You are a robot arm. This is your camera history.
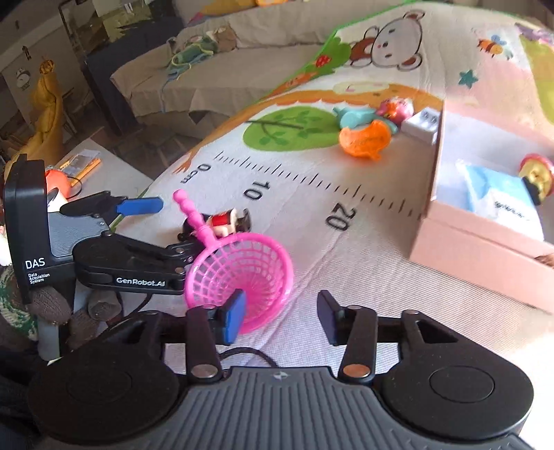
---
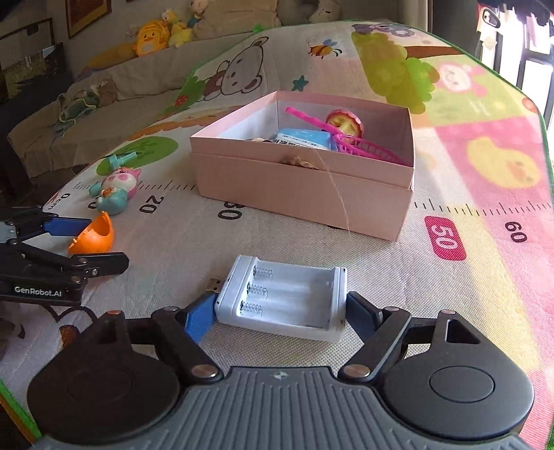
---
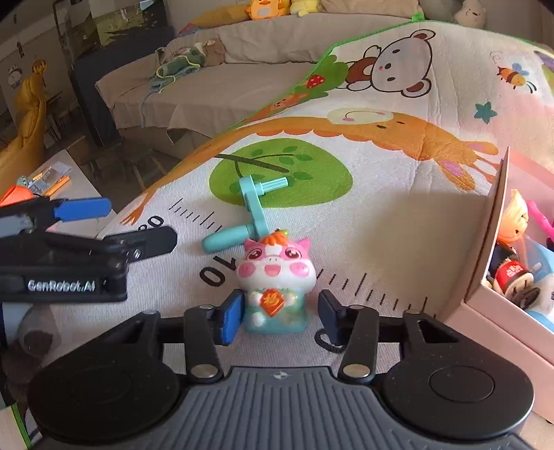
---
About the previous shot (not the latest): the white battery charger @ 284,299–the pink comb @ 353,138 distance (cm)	22
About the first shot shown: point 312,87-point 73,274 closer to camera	point 73,274
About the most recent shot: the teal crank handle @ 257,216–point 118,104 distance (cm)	184
